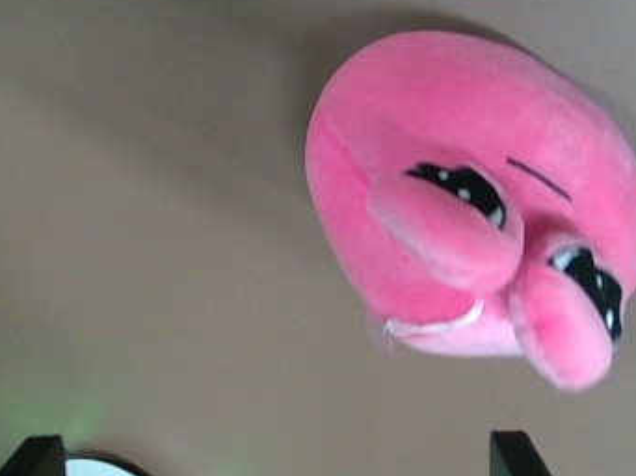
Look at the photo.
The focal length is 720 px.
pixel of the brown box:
Not visible
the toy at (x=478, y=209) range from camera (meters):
0.27
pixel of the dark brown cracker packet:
Not in view
